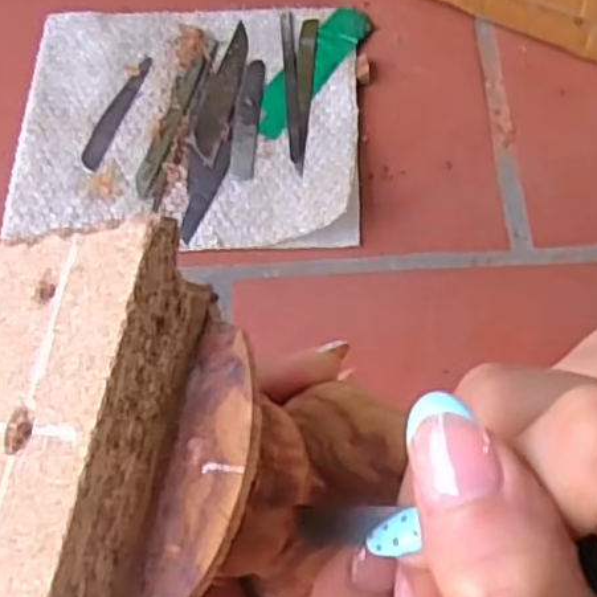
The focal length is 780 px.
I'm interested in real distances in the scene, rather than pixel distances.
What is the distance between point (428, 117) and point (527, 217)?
13.8cm

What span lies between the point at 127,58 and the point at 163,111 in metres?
0.080

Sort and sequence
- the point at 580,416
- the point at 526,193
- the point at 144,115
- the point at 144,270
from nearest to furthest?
1. the point at 580,416
2. the point at 144,270
3. the point at 526,193
4. the point at 144,115

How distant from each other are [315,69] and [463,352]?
32.3 cm

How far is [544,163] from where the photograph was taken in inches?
26.95

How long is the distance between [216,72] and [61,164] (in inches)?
6.80

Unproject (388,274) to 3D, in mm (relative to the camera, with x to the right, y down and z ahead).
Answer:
(74, -19, 638)

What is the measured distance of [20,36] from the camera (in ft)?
2.704

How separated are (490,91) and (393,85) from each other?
0.296 ft

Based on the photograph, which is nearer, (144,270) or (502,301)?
(144,270)

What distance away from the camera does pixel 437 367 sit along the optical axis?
0.590 m

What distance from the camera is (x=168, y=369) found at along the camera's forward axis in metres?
0.144

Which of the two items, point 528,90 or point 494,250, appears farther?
point 528,90

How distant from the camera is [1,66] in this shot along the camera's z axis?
798 mm

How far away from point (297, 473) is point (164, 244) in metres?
0.055

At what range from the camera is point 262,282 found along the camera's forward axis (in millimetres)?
643

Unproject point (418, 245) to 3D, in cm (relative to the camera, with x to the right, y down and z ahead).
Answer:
(10.1, -4.4, 64.8)

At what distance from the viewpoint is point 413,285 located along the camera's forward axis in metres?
0.632

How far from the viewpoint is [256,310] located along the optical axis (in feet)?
2.059

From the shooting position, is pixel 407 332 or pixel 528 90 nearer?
pixel 407 332

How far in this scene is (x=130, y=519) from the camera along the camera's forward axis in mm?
136

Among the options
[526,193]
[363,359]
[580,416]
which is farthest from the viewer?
[526,193]

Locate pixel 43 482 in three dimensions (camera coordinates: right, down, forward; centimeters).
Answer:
(-4.4, 3.2, 13.5)
